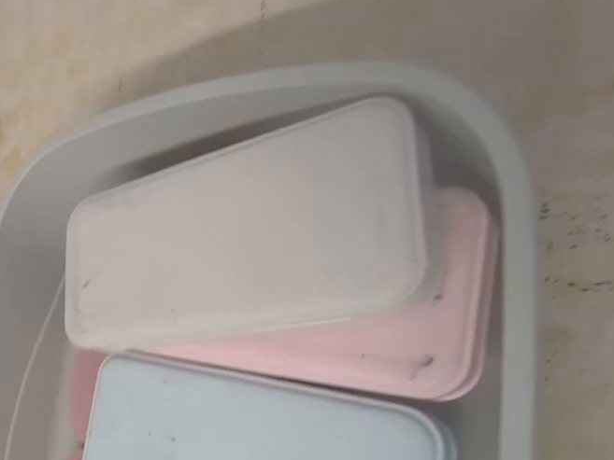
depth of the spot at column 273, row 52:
45.0 centimeters
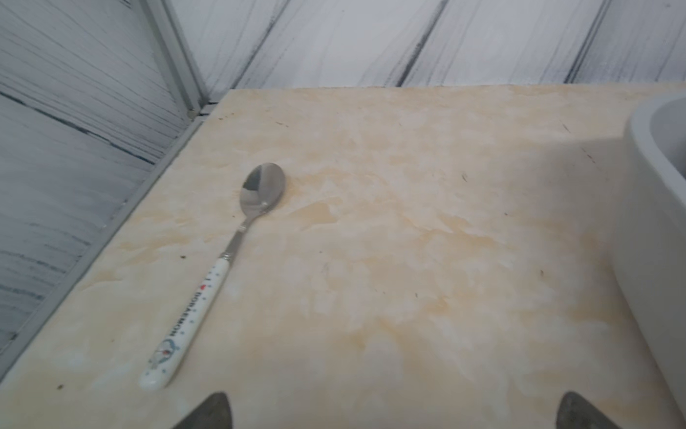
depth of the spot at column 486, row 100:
37.3 centimeters
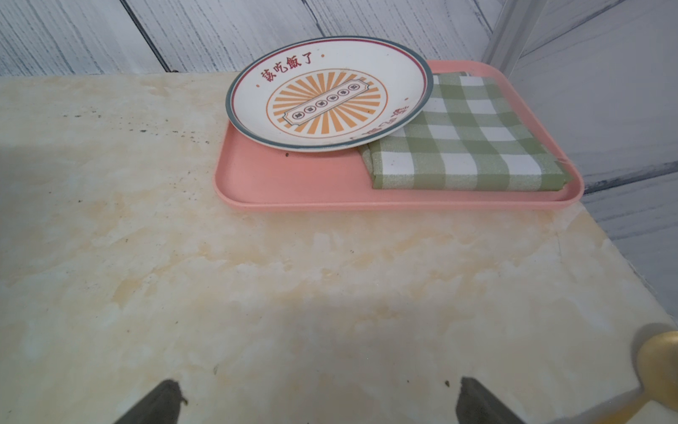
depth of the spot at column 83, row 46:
32.7 centimeters
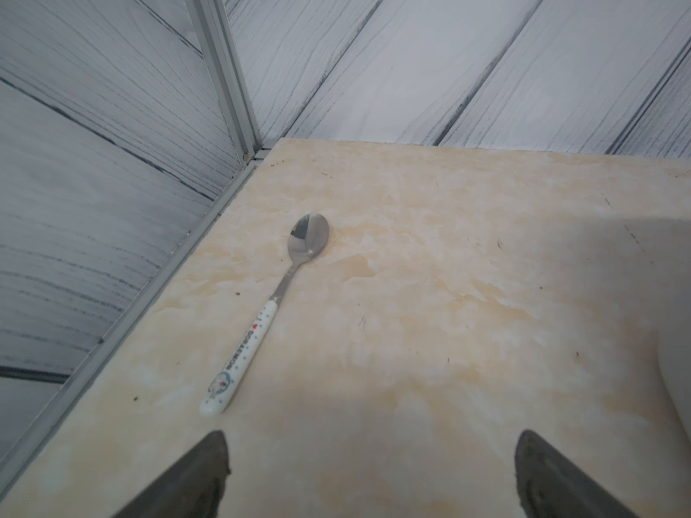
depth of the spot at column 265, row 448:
16.0 centimeters
